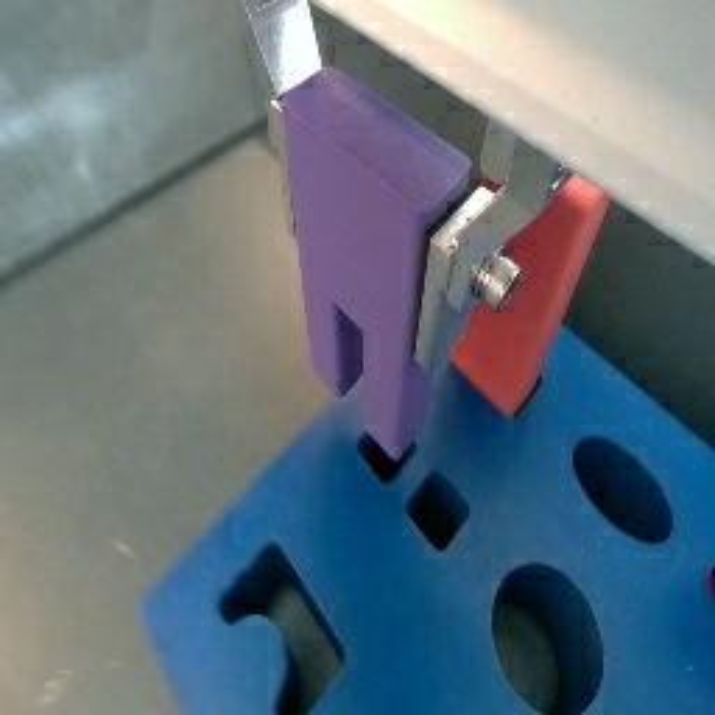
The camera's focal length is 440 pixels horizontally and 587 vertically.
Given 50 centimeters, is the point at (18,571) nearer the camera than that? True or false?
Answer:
True.
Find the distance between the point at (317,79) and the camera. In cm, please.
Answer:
The point at (317,79) sits about 12.4 centimeters away.
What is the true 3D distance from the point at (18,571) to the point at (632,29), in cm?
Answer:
The distance is about 31.4 centimeters.
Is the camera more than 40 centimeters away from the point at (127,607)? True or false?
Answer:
False.
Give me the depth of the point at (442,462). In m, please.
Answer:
Roughly 0.208 meters from the viewpoint.
